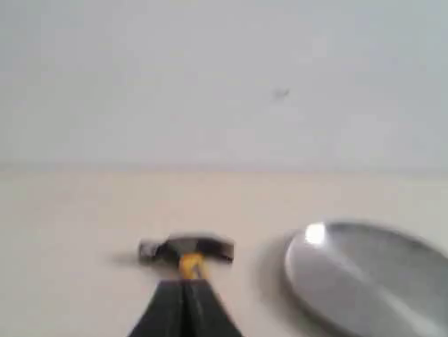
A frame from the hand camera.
left or right the plate located at (380, 283): Right
claw tip to the hammer located at (186, 251) distance: 37 cm
the plate located at (380, 283) range from camera: 48 cm
